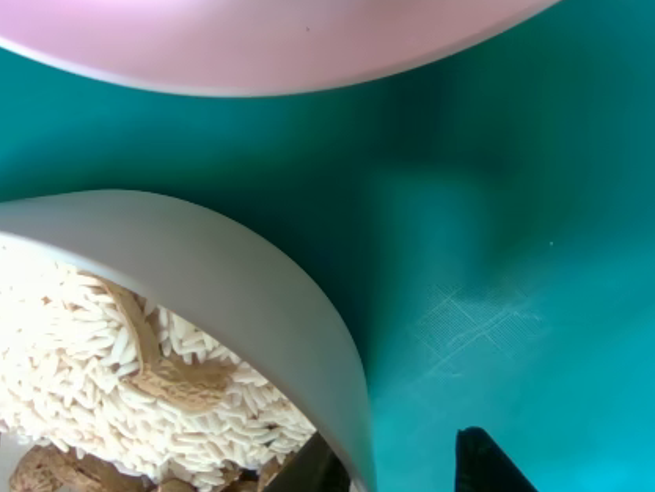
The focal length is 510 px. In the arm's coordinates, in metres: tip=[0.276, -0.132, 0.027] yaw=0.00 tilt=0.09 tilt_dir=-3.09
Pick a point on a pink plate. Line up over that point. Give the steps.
Pink plate: at (247, 29)
Where the gripper would land: (411, 348)
Error right in the image ≈ -0.028 m
Error up in the image ≈ 0.070 m
Image right, in the arm's axes = (cos(yaw), sin(yaw)) = (cos(0.00), sin(0.00)) = (1.000, 0.000)
Image up, in the arm's axes = (-sin(yaw), cos(yaw)) = (0.000, 1.000)
Move = error right × image right + error up × image up = -0.028 × (1.000, 0.000) + 0.070 × (0.000, 1.000) = (-0.028, 0.070) m
Target = tip + move = (0.276, -0.132) + (-0.028, 0.070) = (0.248, -0.062) m
Distance to move = √((-0.028)² + 0.070²) = 0.075 m
Lined up to begin with (within 0.02 m)? 0.075 ≥ 0.02, so no
